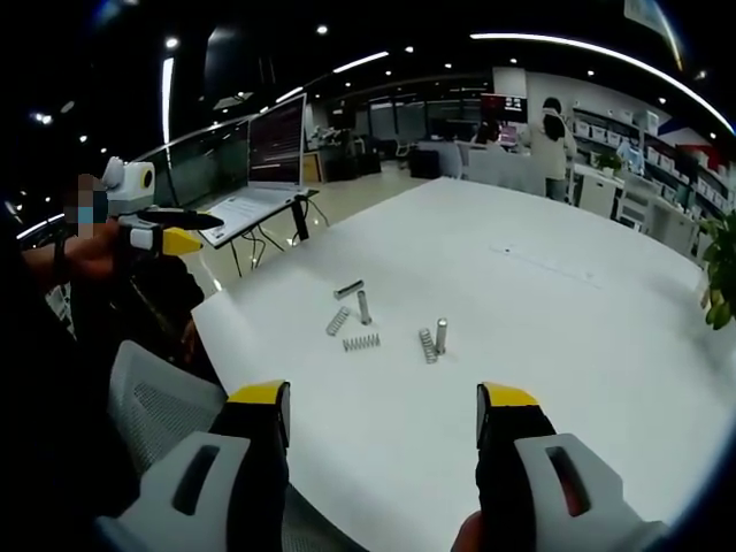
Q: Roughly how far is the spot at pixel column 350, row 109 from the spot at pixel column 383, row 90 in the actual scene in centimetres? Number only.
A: 93
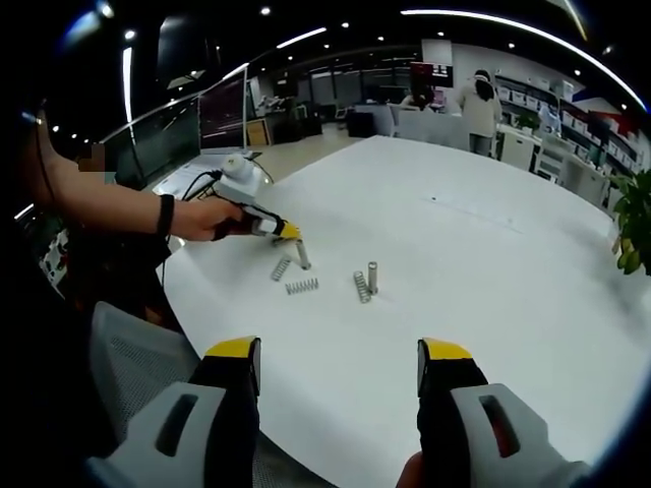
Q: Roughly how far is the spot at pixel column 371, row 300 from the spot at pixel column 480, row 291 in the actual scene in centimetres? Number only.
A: 18
